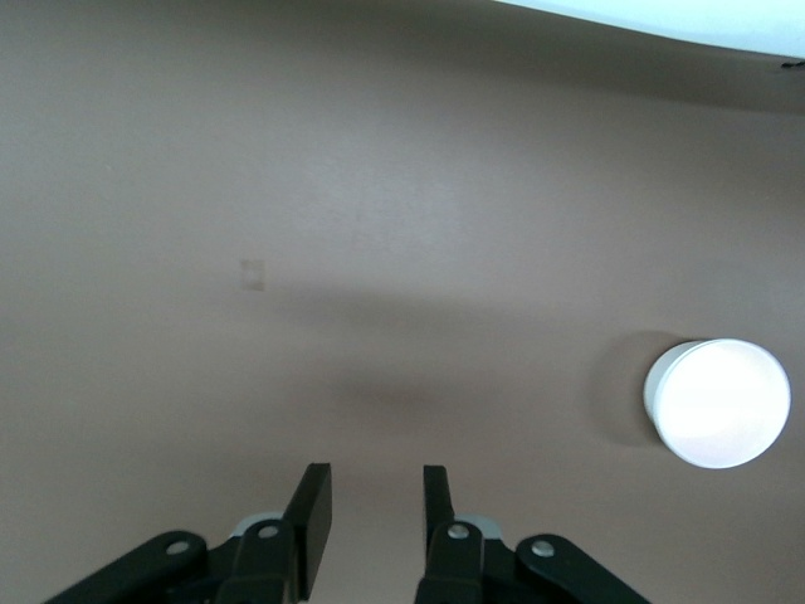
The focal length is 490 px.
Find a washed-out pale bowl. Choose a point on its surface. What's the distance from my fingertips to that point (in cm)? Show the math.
Where the fingertips would meet: pixel (375, 491), depth: about 16.4 cm
Washed-out pale bowl: pixel (717, 403), depth: about 47.7 cm
Forward = object depth - fingertip depth = 47.7 - 16.4 = 31.3 cm
Right of the fingertips: about 31.7 cm
Down from the fingertips: about 3.2 cm
Straight-line distance = sqrt(forward^2 + right^2 + down^2) = sqrt(31.3^2 + 31.7^2 + 3.2^2) = 44.7 cm
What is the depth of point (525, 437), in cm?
48.7
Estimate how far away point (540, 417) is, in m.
0.485
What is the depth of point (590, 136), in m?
0.454
